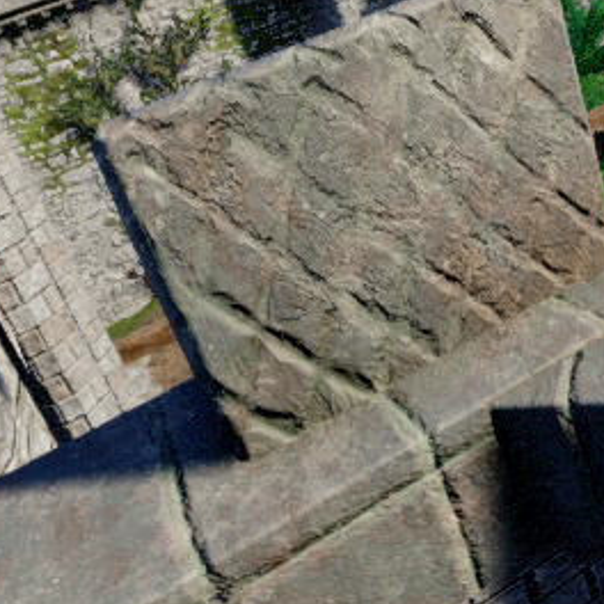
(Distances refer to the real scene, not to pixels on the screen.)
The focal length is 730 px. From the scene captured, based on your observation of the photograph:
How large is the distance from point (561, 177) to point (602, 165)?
50.7 feet

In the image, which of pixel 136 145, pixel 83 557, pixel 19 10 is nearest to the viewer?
pixel 136 145

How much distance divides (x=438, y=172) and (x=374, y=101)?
0.28 meters

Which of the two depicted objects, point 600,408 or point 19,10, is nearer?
point 600,408

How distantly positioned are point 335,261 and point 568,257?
0.78 metres

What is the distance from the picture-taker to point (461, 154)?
2.00 meters

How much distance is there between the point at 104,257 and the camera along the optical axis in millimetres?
33432

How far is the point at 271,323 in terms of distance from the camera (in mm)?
1972

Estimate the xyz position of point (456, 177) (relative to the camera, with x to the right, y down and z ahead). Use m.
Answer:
(0.44, -0.36, 2.02)

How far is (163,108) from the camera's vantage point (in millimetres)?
1731

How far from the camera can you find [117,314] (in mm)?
34441

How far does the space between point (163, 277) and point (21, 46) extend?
31.7m

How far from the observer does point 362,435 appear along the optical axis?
200 cm

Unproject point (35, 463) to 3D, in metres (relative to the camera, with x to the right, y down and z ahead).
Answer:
(-0.87, 0.51, 2.53)

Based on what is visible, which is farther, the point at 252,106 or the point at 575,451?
the point at 575,451

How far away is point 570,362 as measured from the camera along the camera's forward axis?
1969mm

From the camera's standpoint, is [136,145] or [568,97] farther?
[568,97]

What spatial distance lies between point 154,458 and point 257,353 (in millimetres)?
548

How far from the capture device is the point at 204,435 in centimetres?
229

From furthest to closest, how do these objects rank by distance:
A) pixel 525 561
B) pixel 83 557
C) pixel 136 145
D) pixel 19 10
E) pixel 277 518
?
pixel 19 10, pixel 525 561, pixel 83 557, pixel 277 518, pixel 136 145

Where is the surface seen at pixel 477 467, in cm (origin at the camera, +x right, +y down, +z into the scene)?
(47, 43, 199)

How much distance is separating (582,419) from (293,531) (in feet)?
2.50

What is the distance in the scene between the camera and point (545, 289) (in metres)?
2.24
